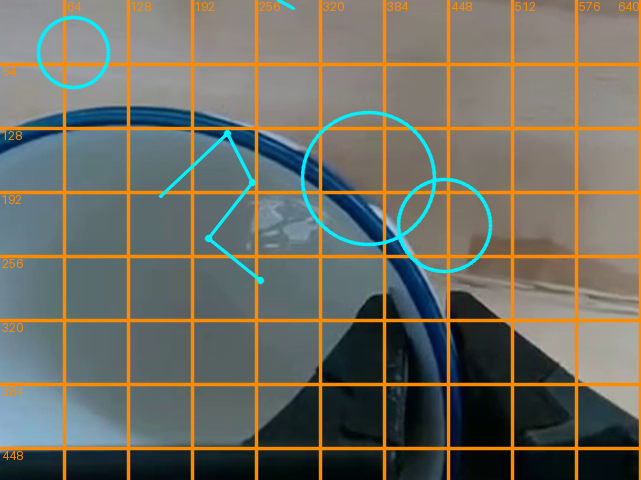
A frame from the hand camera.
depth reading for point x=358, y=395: 69 millimeters
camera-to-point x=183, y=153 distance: 101 millimeters
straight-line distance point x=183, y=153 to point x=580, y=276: 135 millimeters
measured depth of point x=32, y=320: 112 millimeters
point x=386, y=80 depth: 179 millimeters
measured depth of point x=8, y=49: 193 millimeters
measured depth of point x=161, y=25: 185 millimeters
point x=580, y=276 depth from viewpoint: 183 millimeters
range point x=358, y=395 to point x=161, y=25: 152 millimeters
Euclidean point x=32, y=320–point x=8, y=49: 120 millimeters
